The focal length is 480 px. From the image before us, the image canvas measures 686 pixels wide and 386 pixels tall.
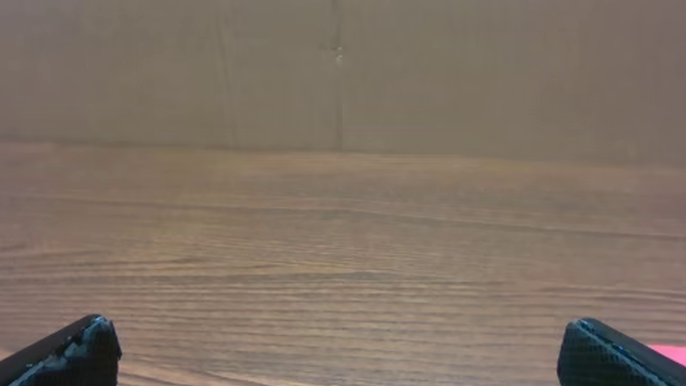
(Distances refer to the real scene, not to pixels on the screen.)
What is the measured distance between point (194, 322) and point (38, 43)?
0.512 metres

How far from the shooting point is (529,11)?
52.5 cm

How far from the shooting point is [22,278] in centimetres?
42.0

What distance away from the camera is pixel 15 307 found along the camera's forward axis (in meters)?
0.388

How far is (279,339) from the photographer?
350 millimetres

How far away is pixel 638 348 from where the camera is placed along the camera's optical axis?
3.08 inches

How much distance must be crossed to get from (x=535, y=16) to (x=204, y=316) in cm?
46.4

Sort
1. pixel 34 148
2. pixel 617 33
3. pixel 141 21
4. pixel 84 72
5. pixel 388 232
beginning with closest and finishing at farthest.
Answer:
1. pixel 388 232
2. pixel 617 33
3. pixel 141 21
4. pixel 84 72
5. pixel 34 148

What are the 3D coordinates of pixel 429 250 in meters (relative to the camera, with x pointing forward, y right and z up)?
(0.441, 0.079, -0.052)

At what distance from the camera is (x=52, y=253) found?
454 mm

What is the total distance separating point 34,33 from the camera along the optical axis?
634 mm

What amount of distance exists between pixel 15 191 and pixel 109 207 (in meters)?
0.147

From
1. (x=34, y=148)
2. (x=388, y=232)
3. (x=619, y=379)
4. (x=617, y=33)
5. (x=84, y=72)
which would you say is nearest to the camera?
(x=619, y=379)

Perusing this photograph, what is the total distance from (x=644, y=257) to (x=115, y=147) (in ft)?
2.192

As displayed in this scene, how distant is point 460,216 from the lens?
19.34 inches

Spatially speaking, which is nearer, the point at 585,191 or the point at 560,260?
the point at 560,260

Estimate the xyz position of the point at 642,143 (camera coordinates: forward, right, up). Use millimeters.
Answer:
(577, 365, 61)

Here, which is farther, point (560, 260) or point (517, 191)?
point (517, 191)

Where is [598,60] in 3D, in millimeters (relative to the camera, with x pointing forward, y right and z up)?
(539, 294, 152)

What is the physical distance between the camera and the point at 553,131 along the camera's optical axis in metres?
0.588

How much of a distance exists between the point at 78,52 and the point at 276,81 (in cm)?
28.3

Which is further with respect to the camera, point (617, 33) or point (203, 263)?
point (617, 33)

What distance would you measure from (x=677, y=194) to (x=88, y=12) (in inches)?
29.25
